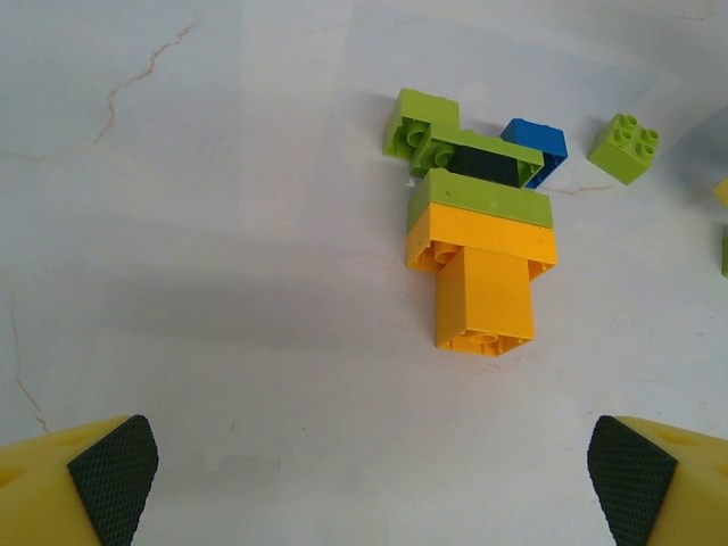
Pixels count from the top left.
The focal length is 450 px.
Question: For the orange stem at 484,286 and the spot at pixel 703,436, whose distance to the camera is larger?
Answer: The orange stem at 484,286.

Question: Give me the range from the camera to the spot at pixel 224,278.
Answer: 19.4 cm.

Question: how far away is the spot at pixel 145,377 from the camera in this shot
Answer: 17.0 cm.

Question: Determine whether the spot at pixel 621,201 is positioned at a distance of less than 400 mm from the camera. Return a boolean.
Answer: True

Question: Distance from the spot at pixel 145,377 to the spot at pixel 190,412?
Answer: 2.2 cm.

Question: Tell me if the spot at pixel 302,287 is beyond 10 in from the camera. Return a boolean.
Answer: False

